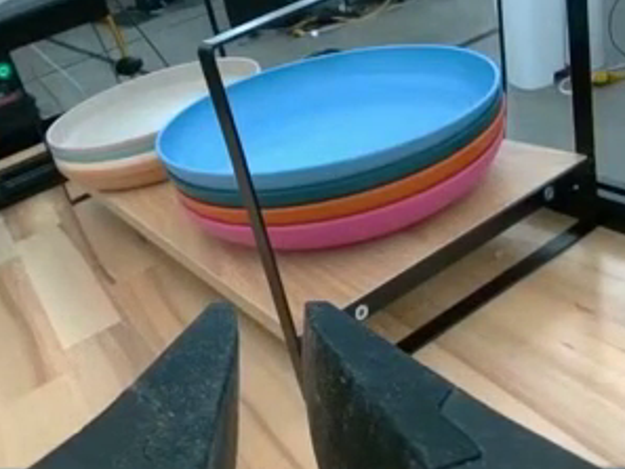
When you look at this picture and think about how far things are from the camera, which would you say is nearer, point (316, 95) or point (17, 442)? point (17, 442)
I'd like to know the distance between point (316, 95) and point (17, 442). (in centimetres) 28.4
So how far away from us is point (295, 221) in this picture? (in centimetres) 33.4
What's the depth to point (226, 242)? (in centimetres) 39.1
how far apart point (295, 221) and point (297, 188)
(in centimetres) 1.9
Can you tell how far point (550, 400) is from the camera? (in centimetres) 30.7
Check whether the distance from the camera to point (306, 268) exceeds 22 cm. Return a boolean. true
